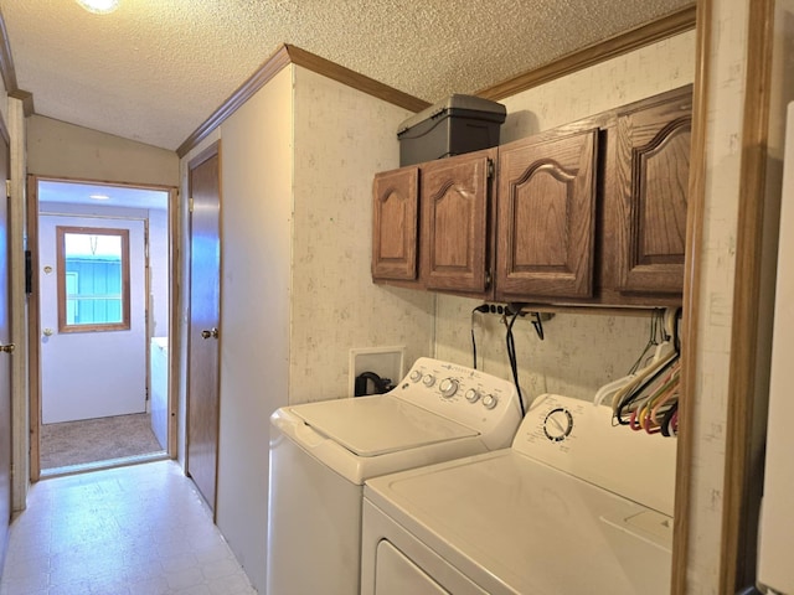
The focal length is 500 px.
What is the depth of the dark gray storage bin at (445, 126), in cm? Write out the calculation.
Edge pixels: (396, 136), (507, 112)
Physical span ~ 39.6 cm
Apparent span = sqrt((507 - 396)**2 + (136 - 112)**2) = 114 px
Distance = focal length * physical span / apparent span = 500 * 39.6 / 114 = 173.7 cm
